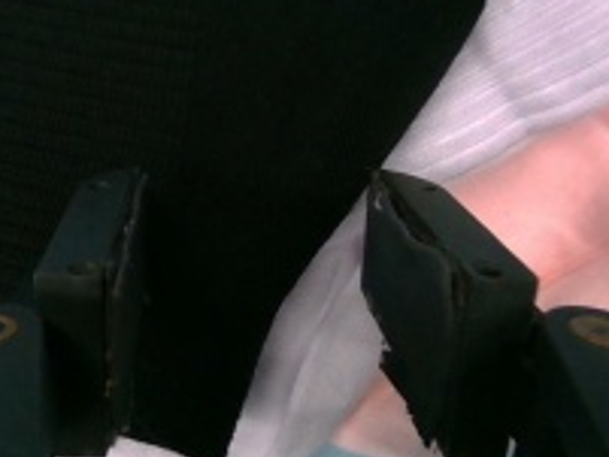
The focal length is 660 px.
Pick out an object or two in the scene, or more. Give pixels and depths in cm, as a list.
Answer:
- black sock (74, 101): 9.9 cm

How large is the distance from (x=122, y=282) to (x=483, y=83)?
6.9cm

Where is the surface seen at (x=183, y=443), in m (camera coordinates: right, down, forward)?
(-0.019, 0.034, 0.106)

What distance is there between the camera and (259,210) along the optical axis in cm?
11.1

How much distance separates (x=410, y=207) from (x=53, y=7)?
0.07 m

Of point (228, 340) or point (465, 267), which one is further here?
point (228, 340)

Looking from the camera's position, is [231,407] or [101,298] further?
[231,407]

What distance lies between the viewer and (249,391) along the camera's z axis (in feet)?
0.41

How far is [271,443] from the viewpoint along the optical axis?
0.13 m

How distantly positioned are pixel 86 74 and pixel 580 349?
0.285 feet

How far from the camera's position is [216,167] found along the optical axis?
110 millimetres

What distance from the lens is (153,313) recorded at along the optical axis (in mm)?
98

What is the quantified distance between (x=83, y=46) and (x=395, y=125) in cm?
5.6

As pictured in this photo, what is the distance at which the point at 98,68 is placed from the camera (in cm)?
11.2

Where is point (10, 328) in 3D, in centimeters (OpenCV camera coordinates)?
(-3.0, 1.1, 6.6)

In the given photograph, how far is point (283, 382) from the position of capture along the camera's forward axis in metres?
0.12

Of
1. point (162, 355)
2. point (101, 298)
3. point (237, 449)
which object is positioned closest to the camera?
point (101, 298)

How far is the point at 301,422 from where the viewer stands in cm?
12.7
